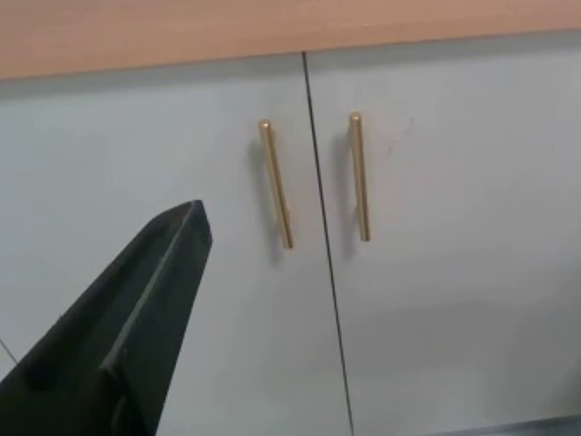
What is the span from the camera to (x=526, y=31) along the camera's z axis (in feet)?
1.507

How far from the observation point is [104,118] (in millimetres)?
509

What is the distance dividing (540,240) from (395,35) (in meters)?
0.311

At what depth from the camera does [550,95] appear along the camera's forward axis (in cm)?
50.9

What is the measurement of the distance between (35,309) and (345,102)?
0.399 metres

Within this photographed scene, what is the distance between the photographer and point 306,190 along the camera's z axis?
566 millimetres

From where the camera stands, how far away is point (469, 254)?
632mm

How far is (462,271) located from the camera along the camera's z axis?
2.125 ft

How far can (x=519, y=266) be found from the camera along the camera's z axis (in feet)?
2.128

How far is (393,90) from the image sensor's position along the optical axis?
1.645 ft

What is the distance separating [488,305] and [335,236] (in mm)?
234

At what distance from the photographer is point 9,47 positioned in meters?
0.471

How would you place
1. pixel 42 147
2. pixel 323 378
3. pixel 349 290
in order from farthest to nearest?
1. pixel 323 378
2. pixel 349 290
3. pixel 42 147

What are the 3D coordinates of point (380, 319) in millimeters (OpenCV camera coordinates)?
(110, 125, 693)

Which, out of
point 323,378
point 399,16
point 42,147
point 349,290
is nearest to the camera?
point 399,16

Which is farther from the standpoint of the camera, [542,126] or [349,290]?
[349,290]

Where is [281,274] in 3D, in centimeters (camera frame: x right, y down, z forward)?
(-0.9, 6.2, 63.7)

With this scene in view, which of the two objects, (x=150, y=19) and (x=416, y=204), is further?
(x=416, y=204)

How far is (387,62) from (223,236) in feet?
0.787

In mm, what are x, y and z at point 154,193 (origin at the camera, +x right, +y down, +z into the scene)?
(-126, -23, 561)

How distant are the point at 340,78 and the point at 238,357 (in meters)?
0.387

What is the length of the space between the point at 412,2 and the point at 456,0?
1.49 inches

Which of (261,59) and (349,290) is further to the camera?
(349,290)
